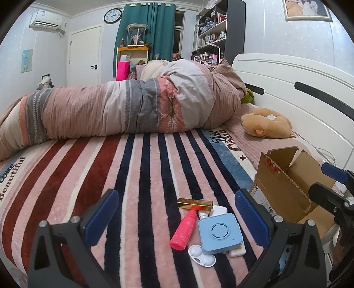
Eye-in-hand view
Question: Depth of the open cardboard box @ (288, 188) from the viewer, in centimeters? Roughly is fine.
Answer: 17 cm

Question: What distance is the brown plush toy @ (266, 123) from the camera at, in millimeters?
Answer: 509 mm

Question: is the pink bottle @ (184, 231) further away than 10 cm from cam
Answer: yes

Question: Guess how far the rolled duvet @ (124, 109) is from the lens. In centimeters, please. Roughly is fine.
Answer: 52 cm

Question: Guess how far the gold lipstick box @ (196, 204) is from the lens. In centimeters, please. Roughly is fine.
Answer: 29 cm

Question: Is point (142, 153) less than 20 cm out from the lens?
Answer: no

